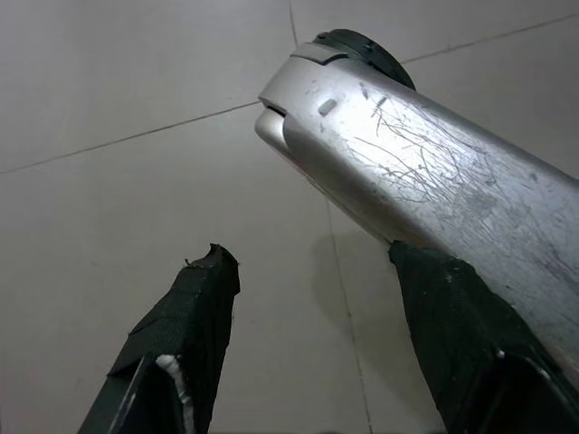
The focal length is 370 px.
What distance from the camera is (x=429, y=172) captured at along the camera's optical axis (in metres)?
0.128

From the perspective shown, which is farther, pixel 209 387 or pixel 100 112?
pixel 100 112

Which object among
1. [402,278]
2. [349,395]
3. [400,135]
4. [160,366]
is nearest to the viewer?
[160,366]

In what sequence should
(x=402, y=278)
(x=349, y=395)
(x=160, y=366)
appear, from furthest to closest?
(x=349, y=395) → (x=402, y=278) → (x=160, y=366)

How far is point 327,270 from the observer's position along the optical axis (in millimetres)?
453

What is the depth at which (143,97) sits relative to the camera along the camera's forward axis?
54.6 cm

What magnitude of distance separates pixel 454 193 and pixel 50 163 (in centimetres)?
62.8

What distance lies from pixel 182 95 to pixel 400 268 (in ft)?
1.663

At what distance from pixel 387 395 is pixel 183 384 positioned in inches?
16.55

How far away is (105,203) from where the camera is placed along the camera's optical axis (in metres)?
0.539

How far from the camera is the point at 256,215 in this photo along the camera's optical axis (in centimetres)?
47.7

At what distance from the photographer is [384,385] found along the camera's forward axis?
427 millimetres

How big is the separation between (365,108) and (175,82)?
1.508ft

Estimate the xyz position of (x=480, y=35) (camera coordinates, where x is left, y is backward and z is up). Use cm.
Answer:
(-22.9, -44.6, 22.3)

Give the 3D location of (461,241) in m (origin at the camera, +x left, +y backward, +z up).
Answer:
(-0.053, -0.116, -0.007)

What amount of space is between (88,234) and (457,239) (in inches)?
21.65

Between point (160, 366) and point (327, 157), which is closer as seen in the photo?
point (160, 366)

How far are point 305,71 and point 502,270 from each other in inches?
4.98

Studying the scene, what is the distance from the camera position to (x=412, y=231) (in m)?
0.128

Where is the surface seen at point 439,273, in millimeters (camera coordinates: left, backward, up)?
(-32, -81, -12)

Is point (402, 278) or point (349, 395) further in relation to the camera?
point (349, 395)

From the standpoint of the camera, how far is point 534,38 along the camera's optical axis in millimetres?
433

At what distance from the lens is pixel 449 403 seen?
0.243 ft
